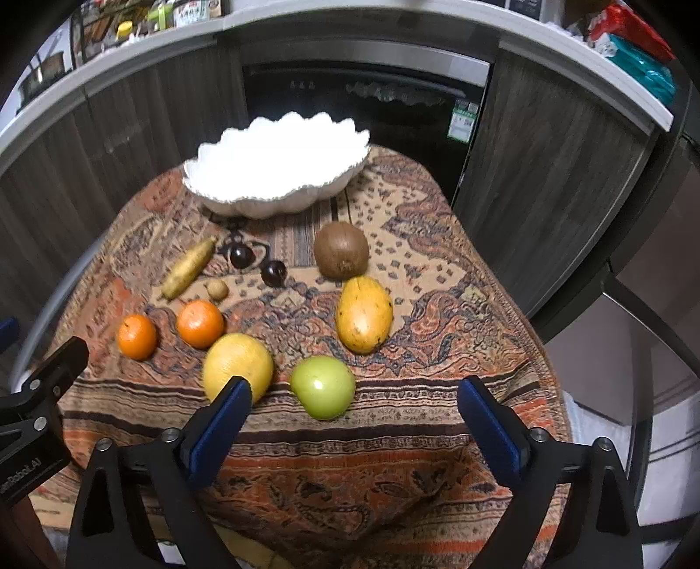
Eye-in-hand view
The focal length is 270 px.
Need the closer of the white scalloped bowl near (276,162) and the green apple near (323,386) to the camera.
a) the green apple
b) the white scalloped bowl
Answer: a
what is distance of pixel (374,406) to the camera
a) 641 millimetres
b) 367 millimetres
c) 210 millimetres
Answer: c
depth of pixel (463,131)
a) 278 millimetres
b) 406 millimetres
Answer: b
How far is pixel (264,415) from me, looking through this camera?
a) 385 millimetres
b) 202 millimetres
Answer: b
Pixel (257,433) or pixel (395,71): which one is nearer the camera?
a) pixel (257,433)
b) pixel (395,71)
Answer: a
